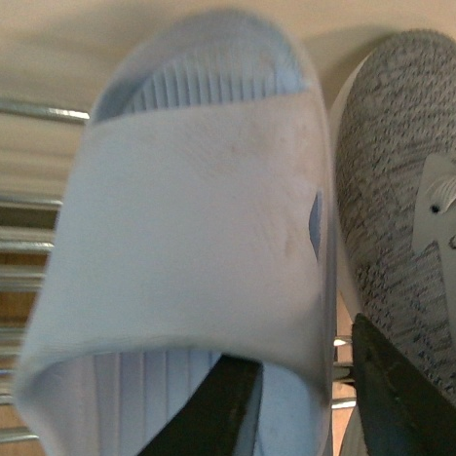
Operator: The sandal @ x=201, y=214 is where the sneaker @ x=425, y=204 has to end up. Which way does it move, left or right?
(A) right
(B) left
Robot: B
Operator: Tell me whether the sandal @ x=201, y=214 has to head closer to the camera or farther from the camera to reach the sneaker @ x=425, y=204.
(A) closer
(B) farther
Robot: B
